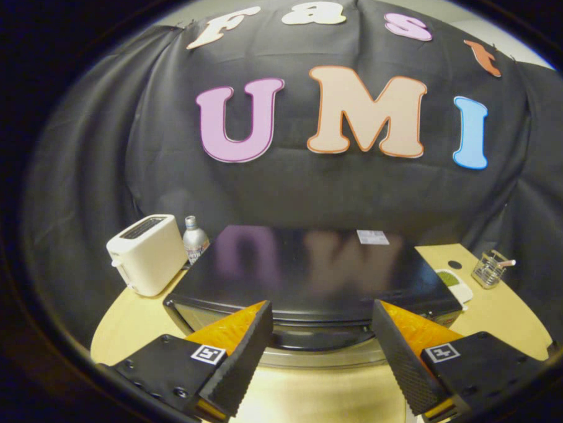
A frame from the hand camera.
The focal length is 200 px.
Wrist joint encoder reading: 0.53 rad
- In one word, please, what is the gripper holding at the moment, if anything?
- Nothing
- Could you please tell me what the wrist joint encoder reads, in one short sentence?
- The wrist joint encoder reads 0.53 rad.
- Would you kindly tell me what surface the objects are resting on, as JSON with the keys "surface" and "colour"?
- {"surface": "table", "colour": "light wood"}
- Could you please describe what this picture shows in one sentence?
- A wide-angle view past two gripper fingers shows a glossy black box-shaped appliance, a white toaster and a few small items, with colourful letters spelling "Fast UMI" on a black curtain behind them.
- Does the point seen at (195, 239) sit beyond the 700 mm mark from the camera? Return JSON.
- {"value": false}
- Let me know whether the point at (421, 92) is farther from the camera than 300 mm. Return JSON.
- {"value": true}
